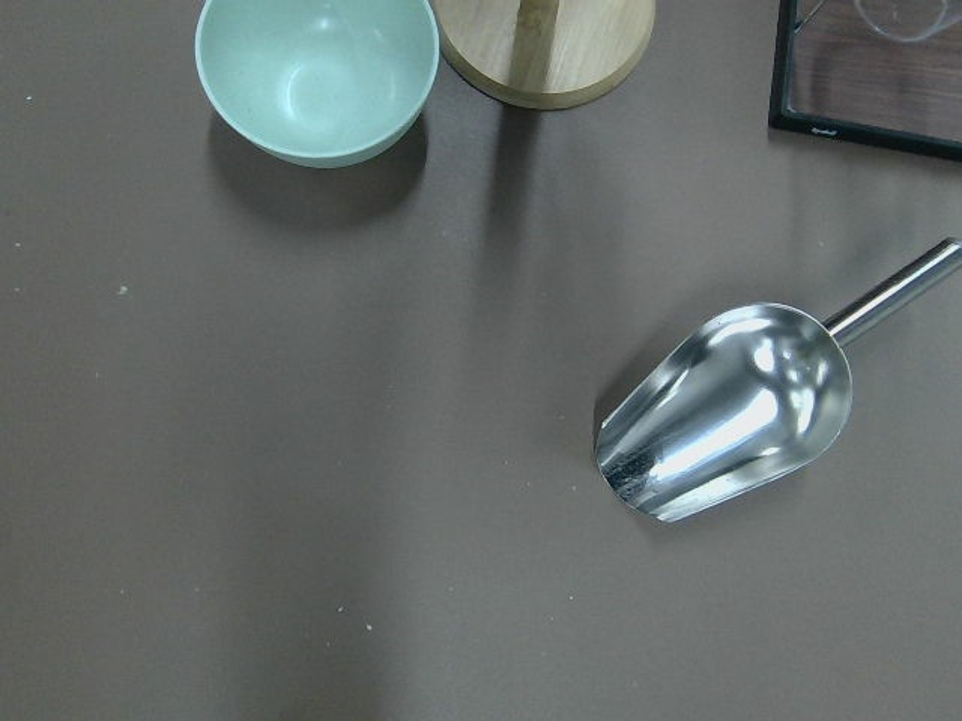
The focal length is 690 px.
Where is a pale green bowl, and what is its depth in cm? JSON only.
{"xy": [322, 81], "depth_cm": 43.0}
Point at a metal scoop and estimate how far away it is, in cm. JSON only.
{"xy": [746, 401], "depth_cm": 40.7}
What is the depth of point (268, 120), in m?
0.413
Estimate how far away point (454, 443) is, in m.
0.416
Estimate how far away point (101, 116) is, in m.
0.431
